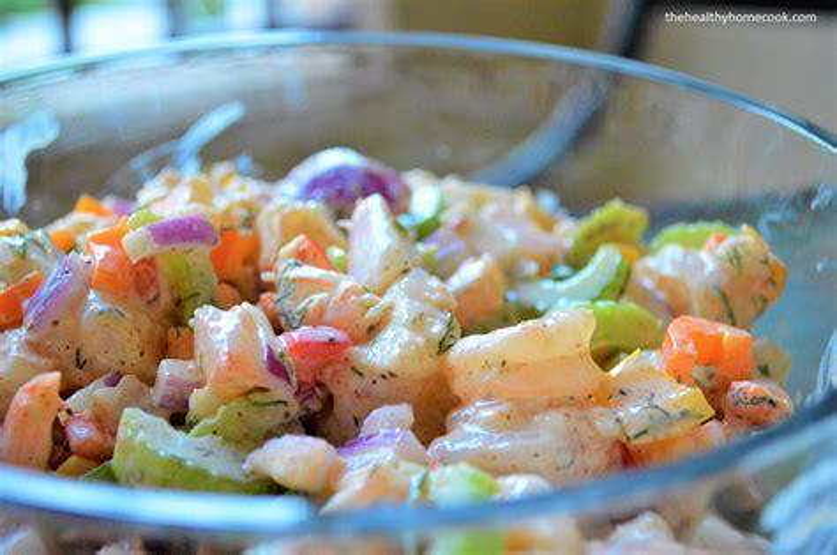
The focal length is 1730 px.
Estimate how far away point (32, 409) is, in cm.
27.7
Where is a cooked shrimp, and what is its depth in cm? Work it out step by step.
Position in the image: (532, 440)
Edges: (438, 437), (620, 448)
Size in the image = sqrt((620 - 438)**2 + (448 - 437)**2) = 182 px
Actual size ~ 2.8 cm
Distance from the camera = focal length * actual size / size in the image = 1730 * 2.8 / 182 = 26.6 cm
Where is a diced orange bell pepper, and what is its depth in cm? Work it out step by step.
Position in the image: (707, 349)
Edges: (663, 343), (753, 357)
Size in the image = sqrt((753 - 663)**2 + (357 - 343)**2) = 91 px
Actual size ~ 1.6 cm
Distance from the camera = focal length * actual size / size in the image = 1730 * 1.6 / 91 = 30.4 cm
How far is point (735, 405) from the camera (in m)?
0.292
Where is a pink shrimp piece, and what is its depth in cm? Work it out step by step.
Position in the image: (756, 403)
Edges: (724, 403), (791, 405)
Size in the image = sqrt((791 - 724)**2 + (405 - 403)**2) = 67 px
Actual size ~ 1.1 cm
Distance from the camera = focal length * actual size / size in the image = 1730 * 1.1 / 67 = 28.4 cm
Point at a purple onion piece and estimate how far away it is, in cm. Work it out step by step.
Position in the image: (346, 181)
Edges: (288, 174), (408, 188)
Size in the image = sqrt((408 - 288)**2 + (188 - 174)**2) = 121 px
Actual size ~ 2.5 cm
Distance from the camera = focal length * actual size / size in the image = 1730 * 2.5 / 121 = 35.7 cm
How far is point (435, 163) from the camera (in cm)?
44.3
